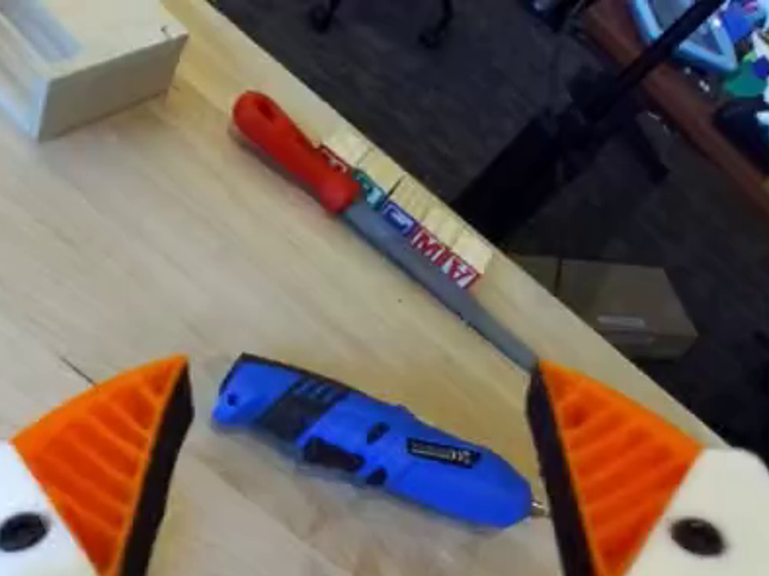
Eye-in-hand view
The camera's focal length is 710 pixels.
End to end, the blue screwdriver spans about 19.8 centimeters.
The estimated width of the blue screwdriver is 4.9 centimeters.
